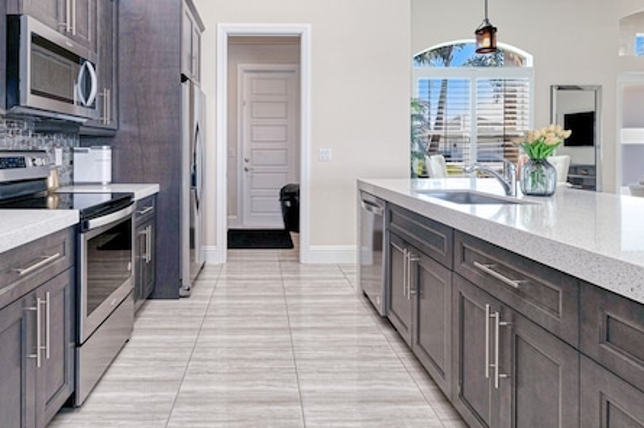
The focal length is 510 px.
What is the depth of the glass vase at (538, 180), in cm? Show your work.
Opposite edges: (538, 159), (538, 196)
Actual size ≈ 18.2 cm
Size in pixels = 196 − 159 = 37 px
Depth = focal length × actual size ÷ size in pixels = 510 × 18.2 ÷ 37 = 250.9 cm
